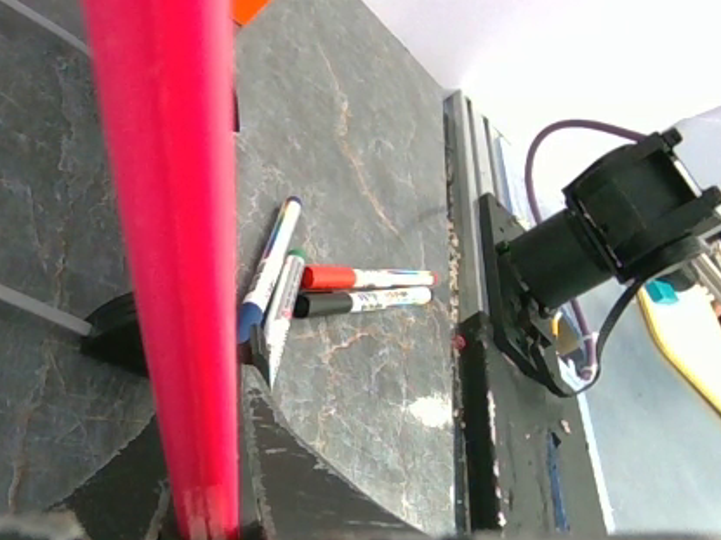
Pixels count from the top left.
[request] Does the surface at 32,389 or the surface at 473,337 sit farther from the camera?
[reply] The surface at 473,337
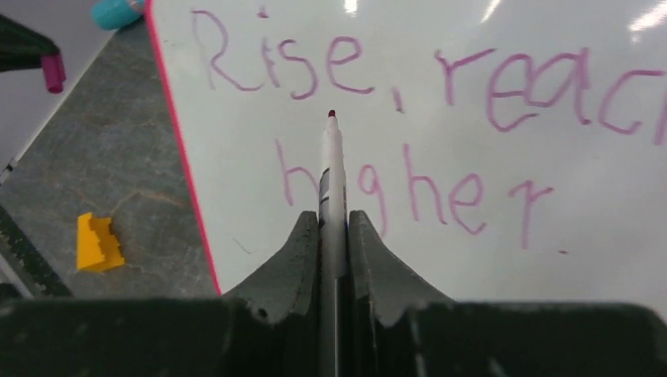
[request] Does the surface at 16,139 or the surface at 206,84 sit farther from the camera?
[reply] The surface at 16,139
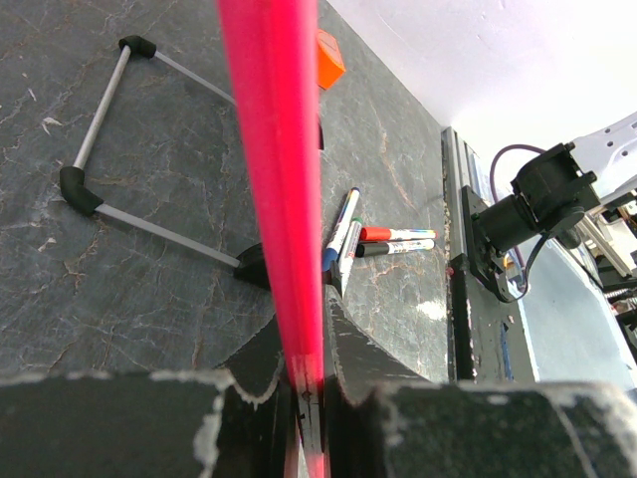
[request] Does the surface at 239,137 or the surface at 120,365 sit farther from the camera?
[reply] The surface at 239,137
